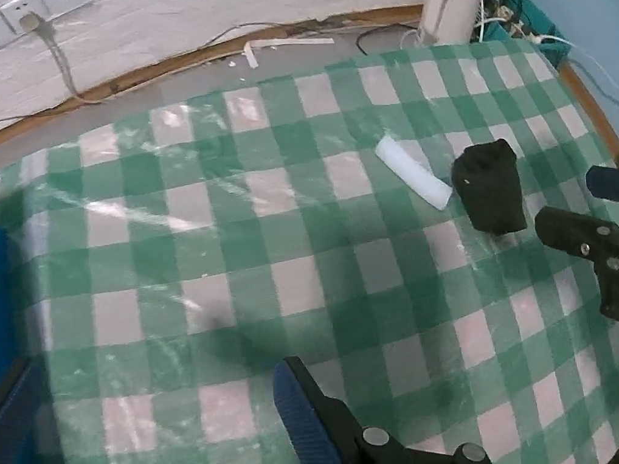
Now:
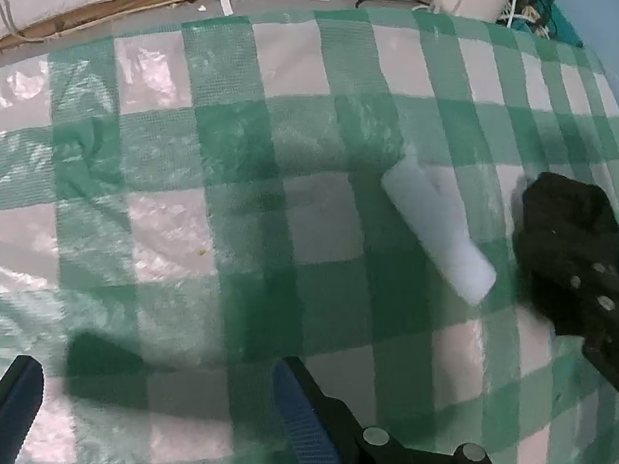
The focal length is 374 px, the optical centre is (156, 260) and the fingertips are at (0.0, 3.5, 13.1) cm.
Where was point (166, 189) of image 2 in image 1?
[266, 169]
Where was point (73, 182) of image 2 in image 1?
[214, 170]
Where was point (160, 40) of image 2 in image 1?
[247, 92]
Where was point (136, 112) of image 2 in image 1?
[241, 131]
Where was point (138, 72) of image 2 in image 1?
[238, 109]
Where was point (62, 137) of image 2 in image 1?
[202, 147]
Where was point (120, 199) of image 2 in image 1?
[243, 177]
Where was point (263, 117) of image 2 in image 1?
[307, 128]
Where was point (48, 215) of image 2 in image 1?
[202, 188]
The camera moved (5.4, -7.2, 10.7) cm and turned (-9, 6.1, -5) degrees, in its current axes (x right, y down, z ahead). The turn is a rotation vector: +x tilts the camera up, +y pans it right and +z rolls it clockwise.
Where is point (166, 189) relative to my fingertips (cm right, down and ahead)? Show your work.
Match in image 1: (266, 169)
Lens distortion: too large to triangulate
Estimated depth: about 14.0 cm
Right of the camera = (x - centre x) * depth / focal length = (166 - 156) * 14.0 / 374 = 0.4 cm
Down from the camera = (y - centre y) * depth / focal length = (189 - 260) * 14.0 / 374 = -2.7 cm
From the fingertips = (right, down, depth) - fingertips = (0.4, -2.7, 14.0) - (0.0, 3.5, 13.1) = (0.4, -6.2, 0.9) cm
If I closed now, would that point be between the fingertips? no
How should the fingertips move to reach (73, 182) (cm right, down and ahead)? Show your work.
Match in image 1: (214, 170)
Lens distortion: small
Without the rotation = (214, 170) rotated by (9, -6.1, 5) degrees = (186, 110)
Shift in x = 186 - 73 = 113 px
Pixels from centre = 186 - 156 = 30 px
Depth = (focal length * move right - pixels from centre * move ahead) / shift = (374 * 5.4 - 30 * 10.7) / 113 = (2019.6 - 321) / 113 = 1698.6 / 113 = 15.0 cm
Right of the camera: about -3.4 cm
Down from the camera: about -3.3 cm
From the fingertips = (right, down, depth) - fingertips = (-3.4, -3.3, 15.0) - (0.0, 3.5, 13.1) = (-3.4, -6.8, 1.9) cm
If I closed now, would that point be between the fingertips? no
